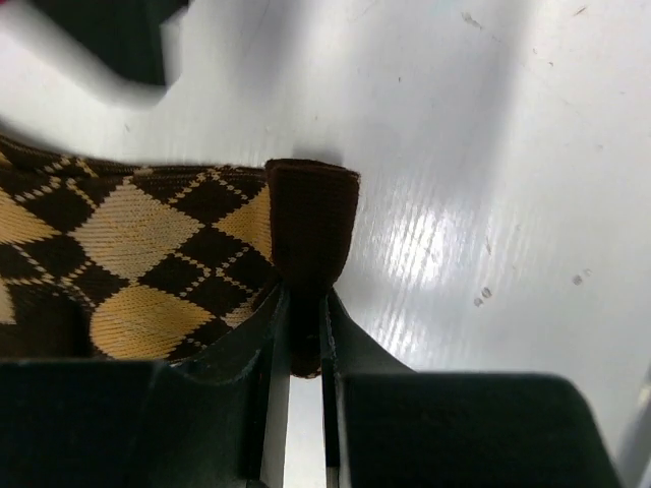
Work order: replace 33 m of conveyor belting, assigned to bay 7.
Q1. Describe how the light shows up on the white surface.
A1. A bright, streaky glare reflects off the surface on the right side of the photo.

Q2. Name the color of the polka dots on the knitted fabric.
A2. It has diamonds, not polka dots.

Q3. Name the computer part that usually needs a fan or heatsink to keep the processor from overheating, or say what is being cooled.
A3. The CPU is being cooled.

Q4. Estimate the distance from the camera to the argyle sock at pixel (153, 244).
A4. About 155 mm

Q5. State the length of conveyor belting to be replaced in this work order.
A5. The work order calls for replacing 33 m of conveyor belting.

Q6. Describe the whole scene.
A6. A gripper with dark jaws is pinching the dark brown edge of a knitted item with a brown, tan and yellow diamond pattern. The item lies on a shiny white surface with a few small marks and specks. A blurry dark object is visible at the upper left.

